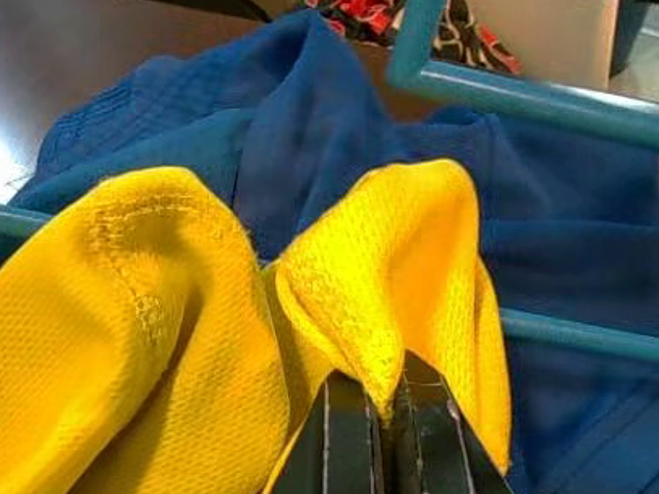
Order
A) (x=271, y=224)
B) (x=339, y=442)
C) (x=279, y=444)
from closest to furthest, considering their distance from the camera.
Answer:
(x=339, y=442)
(x=279, y=444)
(x=271, y=224)

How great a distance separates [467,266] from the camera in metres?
0.13

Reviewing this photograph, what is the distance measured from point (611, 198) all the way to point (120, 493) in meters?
0.18

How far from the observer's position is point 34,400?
0.11 m

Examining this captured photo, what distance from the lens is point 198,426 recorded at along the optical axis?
109 millimetres

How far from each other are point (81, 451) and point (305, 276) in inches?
1.89

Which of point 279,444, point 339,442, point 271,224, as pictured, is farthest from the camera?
point 271,224

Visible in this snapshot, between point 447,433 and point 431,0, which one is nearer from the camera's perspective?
point 447,433

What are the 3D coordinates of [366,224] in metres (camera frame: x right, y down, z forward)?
(0.006, -0.004, 0.111)

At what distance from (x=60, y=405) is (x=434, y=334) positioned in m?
0.07

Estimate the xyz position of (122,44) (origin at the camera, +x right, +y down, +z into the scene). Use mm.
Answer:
(-107, -104, 341)

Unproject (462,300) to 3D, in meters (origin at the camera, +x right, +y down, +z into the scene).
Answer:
(0.025, 0.010, 0.122)

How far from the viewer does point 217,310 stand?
0.10 meters

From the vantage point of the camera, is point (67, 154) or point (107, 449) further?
point (67, 154)

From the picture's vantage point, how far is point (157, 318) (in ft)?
0.33

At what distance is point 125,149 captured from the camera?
21.4 cm

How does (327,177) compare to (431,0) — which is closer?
(431,0)

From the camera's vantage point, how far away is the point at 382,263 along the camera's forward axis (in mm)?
107

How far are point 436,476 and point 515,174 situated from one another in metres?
0.17

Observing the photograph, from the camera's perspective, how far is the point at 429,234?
4.74 inches

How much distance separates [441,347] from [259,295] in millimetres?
33

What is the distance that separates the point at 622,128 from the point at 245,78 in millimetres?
161

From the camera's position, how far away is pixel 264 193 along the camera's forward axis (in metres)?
0.21
